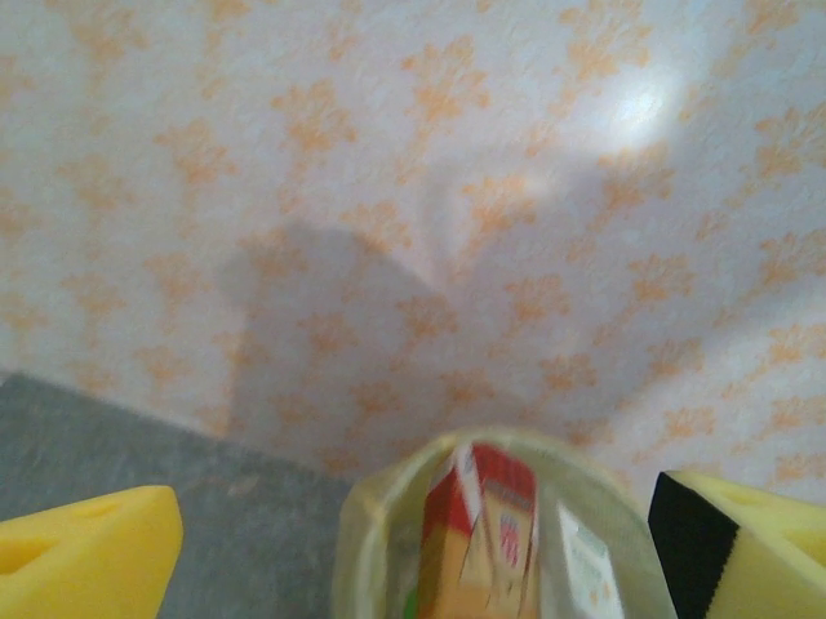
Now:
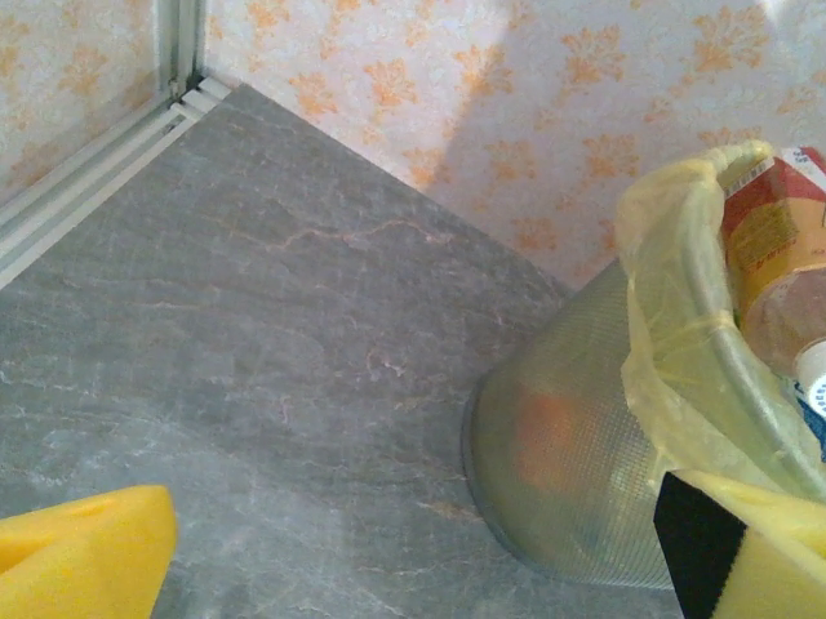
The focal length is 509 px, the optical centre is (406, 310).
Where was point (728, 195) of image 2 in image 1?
[431, 488]
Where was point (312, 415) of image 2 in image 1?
out of view
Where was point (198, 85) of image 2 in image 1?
out of view
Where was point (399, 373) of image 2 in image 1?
out of view
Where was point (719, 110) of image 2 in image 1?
[445, 360]
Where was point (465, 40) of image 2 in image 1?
[215, 329]
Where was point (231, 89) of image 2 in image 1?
[3, 382]
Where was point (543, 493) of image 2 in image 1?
out of view
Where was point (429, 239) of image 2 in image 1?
[231, 491]
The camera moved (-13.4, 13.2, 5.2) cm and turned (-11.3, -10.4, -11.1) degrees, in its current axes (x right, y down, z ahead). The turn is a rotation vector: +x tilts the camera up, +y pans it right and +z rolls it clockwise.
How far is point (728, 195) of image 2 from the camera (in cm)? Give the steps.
Same point in image 1: (431, 488)
Lens distortion: small
Without the rotation = (431, 488) rotated by (11.3, 10.4, 11.1) degrees = (497, 394)
Shift in x = 497 - 728 = -231 px
Pixels from centre = 497 - 406 = 91 px
Depth = (focal length * move right - pixels from centre * move ahead) / shift = (509 * (-13.4) - 91 * 5.2) / (-231) = (-6820.6 - 473.2) / (-231) = -7293.8 / (-231) = 31.6 cm
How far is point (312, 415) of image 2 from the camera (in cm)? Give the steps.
Same point in image 1: out of view, so can't triangulate
Depth by eye: about 41.6 cm
